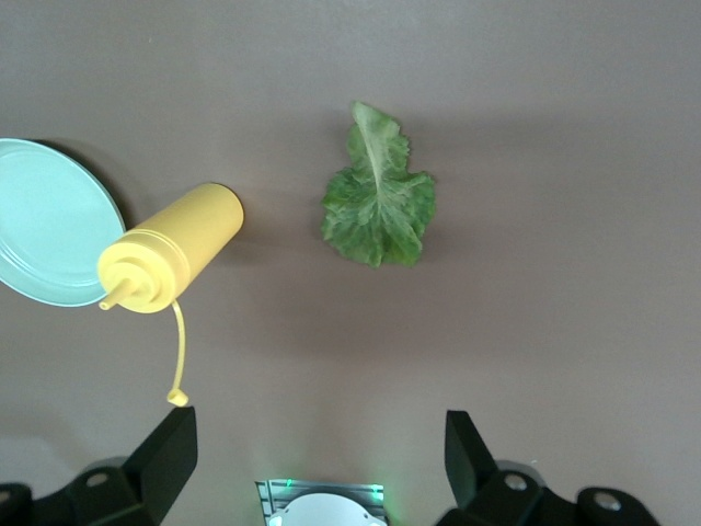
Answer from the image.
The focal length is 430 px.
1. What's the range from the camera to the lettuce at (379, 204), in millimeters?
428
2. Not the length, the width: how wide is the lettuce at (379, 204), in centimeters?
10.8
